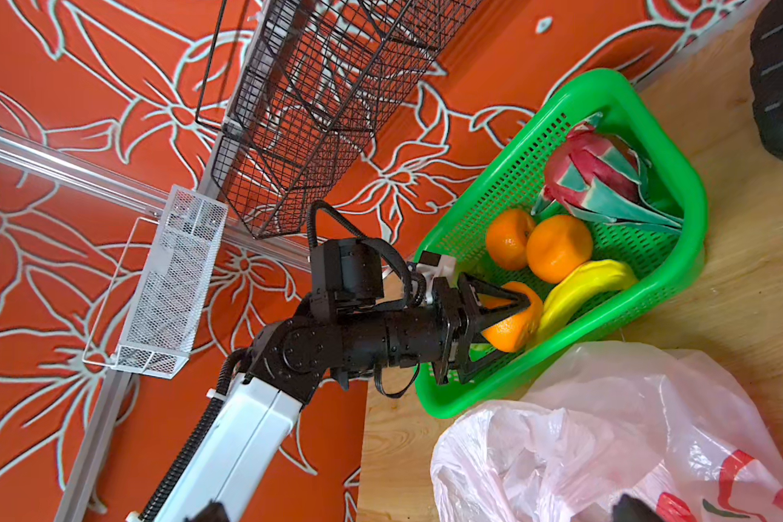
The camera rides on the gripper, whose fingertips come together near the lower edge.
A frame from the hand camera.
forward distance from fingertips along the gripper's axis to the dragon fruit at (593, 179): 35 cm
end effector to the banana at (586, 287) axial: 33 cm
measured depth of the green basket at (694, 211): 31 cm
the green basket at (694, 211) horizontal side vs hand: right
lateral correction for the dragon fruit at (593, 179): 18 cm right
